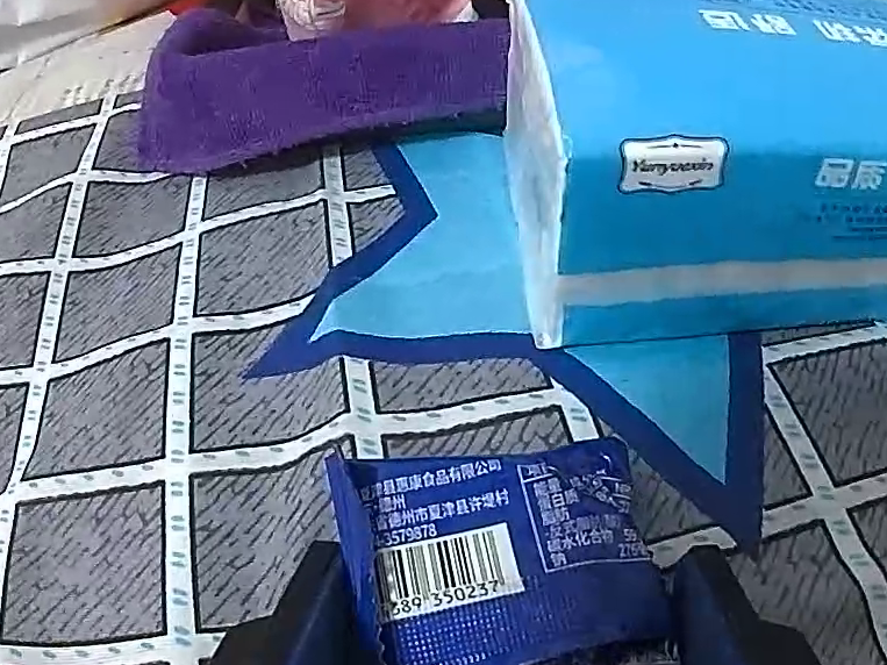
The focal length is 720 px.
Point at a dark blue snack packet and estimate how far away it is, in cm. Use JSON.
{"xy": [503, 580], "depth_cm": 10.7}
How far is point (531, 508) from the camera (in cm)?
11.5
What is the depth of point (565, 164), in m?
0.117
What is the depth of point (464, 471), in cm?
11.9
